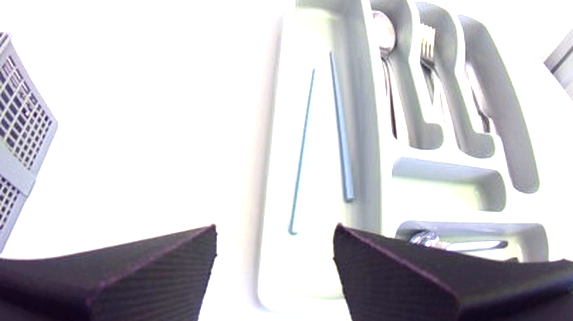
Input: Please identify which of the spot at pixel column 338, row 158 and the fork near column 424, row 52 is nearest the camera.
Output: Depth-wise, of the spot at pixel column 338, row 158 and the fork near column 424, row 52, the nearer is the spot at pixel column 338, row 158.
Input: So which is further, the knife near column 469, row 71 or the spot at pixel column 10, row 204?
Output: Seen from the camera, of the knife near column 469, row 71 and the spot at pixel column 10, row 204 the further one is the knife near column 469, row 71.
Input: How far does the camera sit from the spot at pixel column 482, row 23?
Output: The scene depth at the spot at pixel column 482, row 23 is 14.0 inches.
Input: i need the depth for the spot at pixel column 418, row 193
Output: The spot at pixel column 418, row 193 sits 10.5 inches from the camera.
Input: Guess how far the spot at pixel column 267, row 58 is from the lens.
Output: The camera is separated from the spot at pixel column 267, row 58 by 13.0 inches.
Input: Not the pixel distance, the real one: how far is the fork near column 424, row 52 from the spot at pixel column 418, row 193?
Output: The fork near column 424, row 52 and the spot at pixel column 418, row 193 sit about 7.7 inches from each other.
